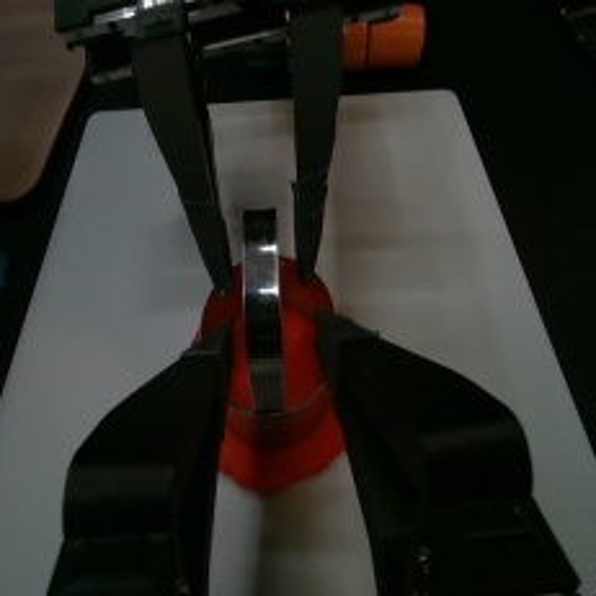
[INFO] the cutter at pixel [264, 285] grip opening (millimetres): 11
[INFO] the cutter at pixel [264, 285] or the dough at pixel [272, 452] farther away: dough
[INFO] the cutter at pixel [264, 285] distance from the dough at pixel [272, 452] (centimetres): 7.1
